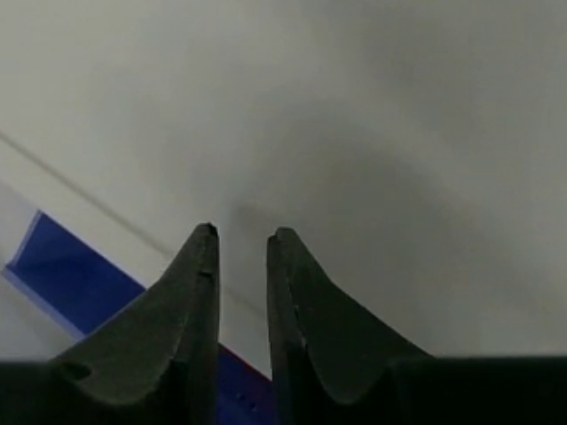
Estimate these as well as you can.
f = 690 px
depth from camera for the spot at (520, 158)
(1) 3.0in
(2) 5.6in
(2)
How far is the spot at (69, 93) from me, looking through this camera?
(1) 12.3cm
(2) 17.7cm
(2)
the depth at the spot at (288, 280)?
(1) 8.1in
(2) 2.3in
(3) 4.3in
(3)
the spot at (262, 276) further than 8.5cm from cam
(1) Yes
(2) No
(1)
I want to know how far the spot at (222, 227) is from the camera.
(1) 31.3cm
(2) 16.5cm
(2)
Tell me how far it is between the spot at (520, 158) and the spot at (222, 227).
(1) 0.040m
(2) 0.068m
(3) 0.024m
(2)
